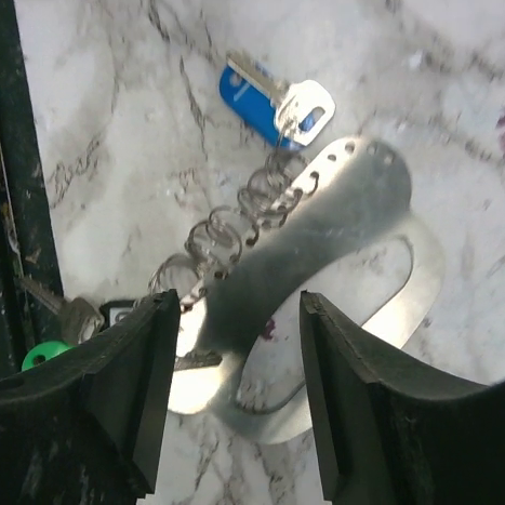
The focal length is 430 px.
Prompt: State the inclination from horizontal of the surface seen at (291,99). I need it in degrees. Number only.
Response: 4

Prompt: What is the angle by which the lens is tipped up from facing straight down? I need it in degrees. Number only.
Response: 7

